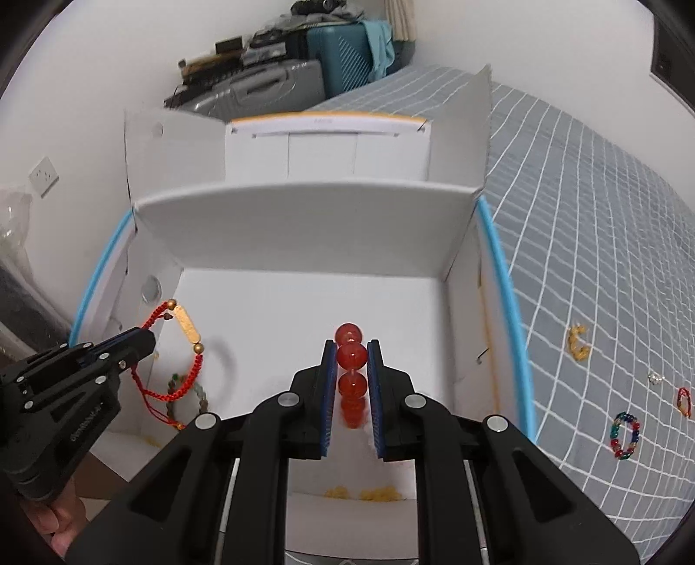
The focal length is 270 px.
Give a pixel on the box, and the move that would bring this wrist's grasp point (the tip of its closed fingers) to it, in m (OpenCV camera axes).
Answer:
[303,204], offset (-0.042, -0.100, 0.076)

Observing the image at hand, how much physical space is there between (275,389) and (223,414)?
0.191ft

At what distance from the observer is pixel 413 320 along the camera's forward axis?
0.254m

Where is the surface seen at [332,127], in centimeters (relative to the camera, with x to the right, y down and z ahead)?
(-3.4, -24.0, 36.5)

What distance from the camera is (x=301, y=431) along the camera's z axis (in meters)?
0.065

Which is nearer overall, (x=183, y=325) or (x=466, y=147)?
(x=183, y=325)

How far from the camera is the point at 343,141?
37.3 cm

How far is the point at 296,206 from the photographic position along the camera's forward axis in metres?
0.208

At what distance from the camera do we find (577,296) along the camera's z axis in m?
0.264

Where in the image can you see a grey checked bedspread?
(586, 260)

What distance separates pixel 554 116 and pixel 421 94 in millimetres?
478

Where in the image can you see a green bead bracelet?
(202, 397)

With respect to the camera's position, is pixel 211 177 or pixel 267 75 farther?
pixel 267 75

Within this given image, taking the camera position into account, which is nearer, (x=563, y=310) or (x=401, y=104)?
(x=563, y=310)

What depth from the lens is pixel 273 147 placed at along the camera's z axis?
378 mm

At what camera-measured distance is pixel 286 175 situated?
0.395 metres

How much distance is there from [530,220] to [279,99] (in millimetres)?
676

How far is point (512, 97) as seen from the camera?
635mm

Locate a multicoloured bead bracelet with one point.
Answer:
[626,436]

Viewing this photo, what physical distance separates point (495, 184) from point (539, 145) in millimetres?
336

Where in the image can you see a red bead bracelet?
(351, 356)

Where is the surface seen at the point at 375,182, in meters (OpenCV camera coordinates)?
(0.015, -0.074, 0.187)
